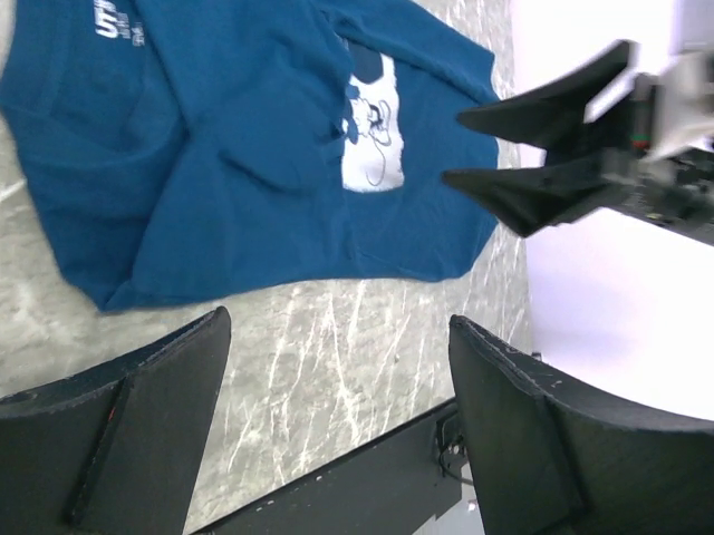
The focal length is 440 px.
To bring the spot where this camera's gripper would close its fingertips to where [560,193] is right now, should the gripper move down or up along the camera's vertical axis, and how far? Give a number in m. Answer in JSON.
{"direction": "up", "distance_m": 0.066}

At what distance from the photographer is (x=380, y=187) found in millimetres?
460

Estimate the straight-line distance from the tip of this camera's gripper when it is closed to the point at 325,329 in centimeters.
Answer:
24.7

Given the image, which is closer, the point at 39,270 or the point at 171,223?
the point at 39,270

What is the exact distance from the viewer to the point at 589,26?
0.742 metres

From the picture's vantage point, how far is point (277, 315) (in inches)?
13.87

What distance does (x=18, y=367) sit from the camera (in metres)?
0.223

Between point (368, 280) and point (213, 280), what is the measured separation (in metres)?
0.181

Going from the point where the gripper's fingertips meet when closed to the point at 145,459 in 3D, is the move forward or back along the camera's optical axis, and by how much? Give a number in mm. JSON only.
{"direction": "back", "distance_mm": 58}

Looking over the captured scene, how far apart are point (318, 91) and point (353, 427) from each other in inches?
12.17

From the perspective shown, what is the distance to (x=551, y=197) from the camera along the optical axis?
0.290 metres

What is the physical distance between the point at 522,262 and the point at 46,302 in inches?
28.31

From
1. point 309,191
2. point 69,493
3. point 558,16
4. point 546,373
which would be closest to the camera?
point 69,493

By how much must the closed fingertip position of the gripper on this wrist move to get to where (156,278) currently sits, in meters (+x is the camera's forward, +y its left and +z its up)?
(0.114, 0.114, 0.013)

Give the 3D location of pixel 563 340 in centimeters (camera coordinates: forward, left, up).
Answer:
(79.3, -38.1, -12.8)

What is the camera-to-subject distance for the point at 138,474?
3.47 inches

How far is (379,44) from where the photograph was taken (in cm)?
46.3

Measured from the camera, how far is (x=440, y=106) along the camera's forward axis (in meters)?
0.563

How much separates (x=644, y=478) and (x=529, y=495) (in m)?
0.032

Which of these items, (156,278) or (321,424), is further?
(321,424)

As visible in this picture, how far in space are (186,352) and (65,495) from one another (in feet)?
0.152

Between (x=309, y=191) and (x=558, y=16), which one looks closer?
(x=309, y=191)

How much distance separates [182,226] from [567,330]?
721 millimetres

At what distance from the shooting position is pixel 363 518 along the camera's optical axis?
418mm

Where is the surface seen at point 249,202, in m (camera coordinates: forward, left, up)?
(0.331, 0.080, 0.052)

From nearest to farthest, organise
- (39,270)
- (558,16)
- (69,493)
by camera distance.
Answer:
(69,493) → (39,270) → (558,16)

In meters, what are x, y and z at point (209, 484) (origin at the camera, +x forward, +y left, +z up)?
(0.301, 0.102, -0.149)
